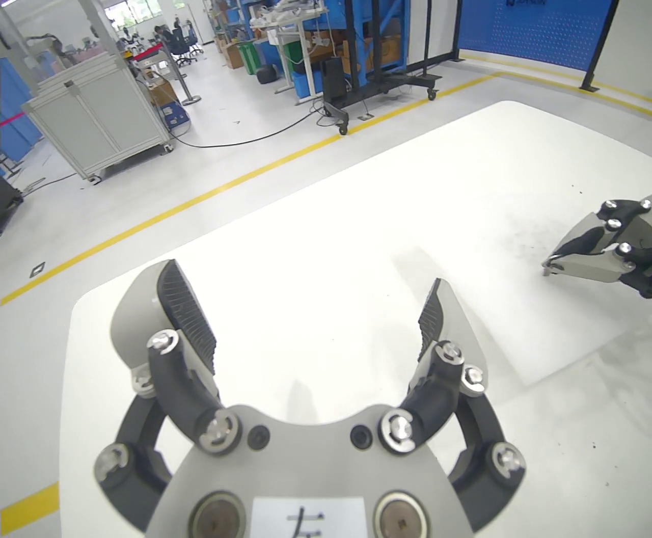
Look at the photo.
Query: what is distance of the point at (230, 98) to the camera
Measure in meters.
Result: 3.458 meters
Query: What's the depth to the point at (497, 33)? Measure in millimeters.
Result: 2297 millimeters
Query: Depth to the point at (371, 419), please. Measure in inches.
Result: 2.5 inches
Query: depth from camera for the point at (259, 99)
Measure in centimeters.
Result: 314.4 centimeters
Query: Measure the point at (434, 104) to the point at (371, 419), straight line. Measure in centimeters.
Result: 279.6 centimeters
